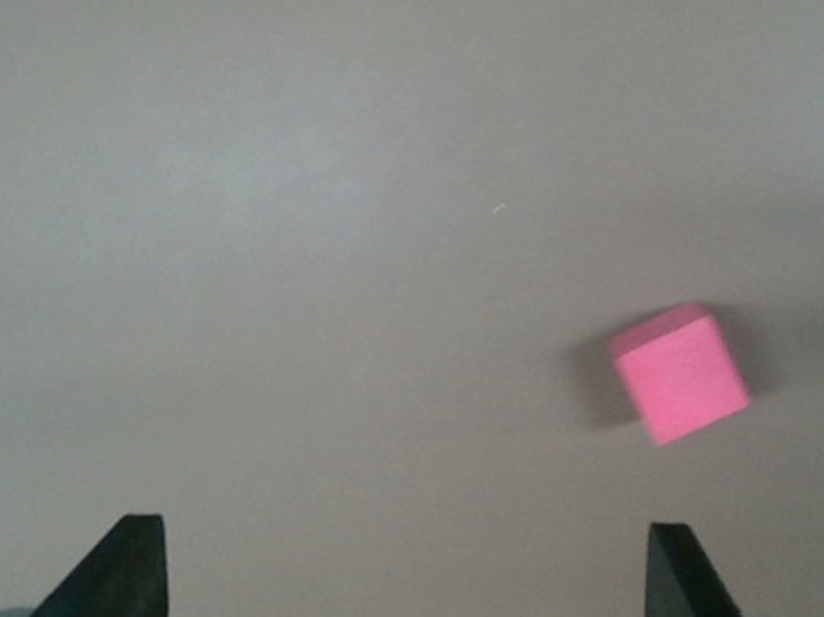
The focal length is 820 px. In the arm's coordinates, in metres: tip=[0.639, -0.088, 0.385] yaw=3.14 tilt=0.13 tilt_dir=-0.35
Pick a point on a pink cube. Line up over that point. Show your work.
Pink cube: at (679, 375)
Spot straight below the gripper: (514, 323)
Error right in the picture ≈ 0.100 m
Error up in the picture ≈ -0.024 m
Picture right, in the arm's axes = (cos(yaw), sin(yaw)) = (cos(3.14), sin(3.14)) = (-1.000, 0.002)
Picture up, in the arm's axes = (-sin(yaw), cos(yaw)) = (-0.002, -1.000)
Move = error right × picture right + error up × picture up = 0.100 × (-1.000, 0.002) + (-0.024) × (-0.002, -1.000) = (-0.100, 0.024) m
New position = tip + move = (0.639, -0.088) + (-0.100, 0.024) = (0.539, -0.064) m
Distance to move = √((-0.100)² + 0.024²) = 0.103 m
Lined up already (within 0.02 m)? 0.103 ≥ 0.02, so no
